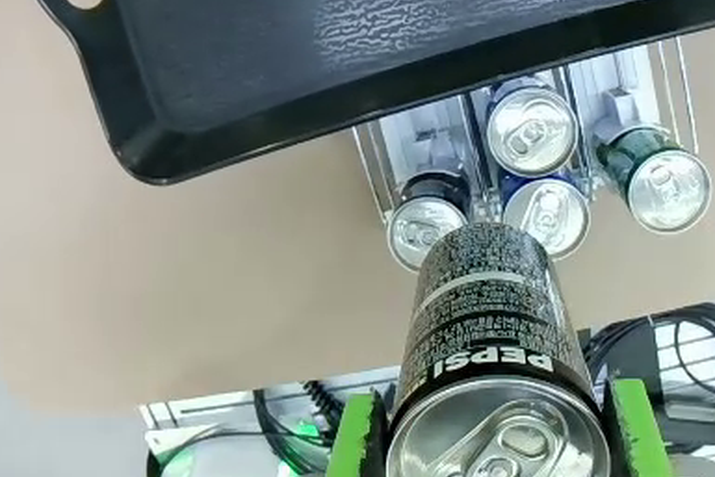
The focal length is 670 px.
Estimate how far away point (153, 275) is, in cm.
57.8
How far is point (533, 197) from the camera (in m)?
0.39
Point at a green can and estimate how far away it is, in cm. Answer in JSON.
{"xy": [662, 180], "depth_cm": 38.2}
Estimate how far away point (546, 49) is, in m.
0.32
